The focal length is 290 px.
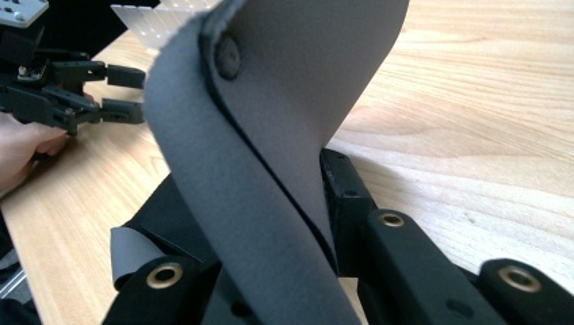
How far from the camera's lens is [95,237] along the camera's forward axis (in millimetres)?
247

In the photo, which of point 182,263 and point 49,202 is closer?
point 182,263

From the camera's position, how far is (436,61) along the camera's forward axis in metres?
0.231

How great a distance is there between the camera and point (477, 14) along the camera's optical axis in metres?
0.245

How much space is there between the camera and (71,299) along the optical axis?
0.717ft

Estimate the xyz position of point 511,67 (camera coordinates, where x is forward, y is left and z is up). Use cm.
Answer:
(20.5, -16.1, 6.8)

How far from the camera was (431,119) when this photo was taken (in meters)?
0.202

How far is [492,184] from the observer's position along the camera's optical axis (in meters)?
0.165

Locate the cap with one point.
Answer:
[284, 87]

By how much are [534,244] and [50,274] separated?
1.102ft

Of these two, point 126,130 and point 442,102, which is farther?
point 126,130

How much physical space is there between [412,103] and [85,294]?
283 mm

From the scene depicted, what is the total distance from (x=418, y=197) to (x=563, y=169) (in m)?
0.075

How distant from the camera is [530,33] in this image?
0.707 ft

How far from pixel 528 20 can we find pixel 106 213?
381 mm

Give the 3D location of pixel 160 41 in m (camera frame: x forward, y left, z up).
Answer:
(0.394, 0.167, 0.165)

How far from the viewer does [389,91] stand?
0.230m

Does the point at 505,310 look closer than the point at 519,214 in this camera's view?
Yes
